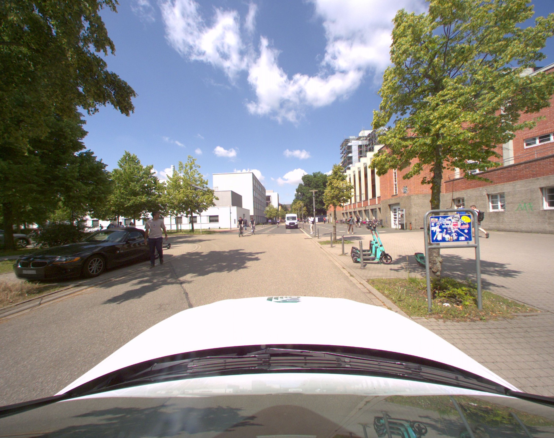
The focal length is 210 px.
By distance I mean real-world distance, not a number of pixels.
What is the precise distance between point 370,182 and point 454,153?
30514 millimetres

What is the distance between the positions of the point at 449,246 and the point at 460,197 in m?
11.0

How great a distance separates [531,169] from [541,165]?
0.46 m

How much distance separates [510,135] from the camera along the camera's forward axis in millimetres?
3623

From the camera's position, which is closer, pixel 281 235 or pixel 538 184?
pixel 538 184

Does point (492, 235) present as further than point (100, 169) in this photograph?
No

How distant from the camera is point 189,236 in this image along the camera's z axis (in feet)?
68.6

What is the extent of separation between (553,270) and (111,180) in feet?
67.0

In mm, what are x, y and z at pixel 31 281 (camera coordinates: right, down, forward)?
(-5770, 1458, 4806)

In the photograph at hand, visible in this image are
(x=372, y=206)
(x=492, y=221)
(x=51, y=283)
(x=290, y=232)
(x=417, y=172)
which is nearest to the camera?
(x=417, y=172)

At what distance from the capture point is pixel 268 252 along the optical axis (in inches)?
363

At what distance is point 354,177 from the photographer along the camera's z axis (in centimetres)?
4500

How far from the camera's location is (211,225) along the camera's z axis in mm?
43528

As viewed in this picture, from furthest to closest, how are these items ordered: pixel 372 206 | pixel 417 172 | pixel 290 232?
pixel 372 206 > pixel 290 232 > pixel 417 172

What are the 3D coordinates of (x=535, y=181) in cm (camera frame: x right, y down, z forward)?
(1407, -200, 1147)

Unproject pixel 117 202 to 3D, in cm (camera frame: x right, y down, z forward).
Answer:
(-1702, -156, 2161)

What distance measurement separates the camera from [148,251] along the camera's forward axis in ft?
25.1

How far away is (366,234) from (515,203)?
860cm

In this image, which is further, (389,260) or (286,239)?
(286,239)

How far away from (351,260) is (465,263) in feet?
10.2

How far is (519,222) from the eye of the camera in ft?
40.4

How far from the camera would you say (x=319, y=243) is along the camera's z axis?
12.5 m

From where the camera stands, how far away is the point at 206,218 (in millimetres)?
43707
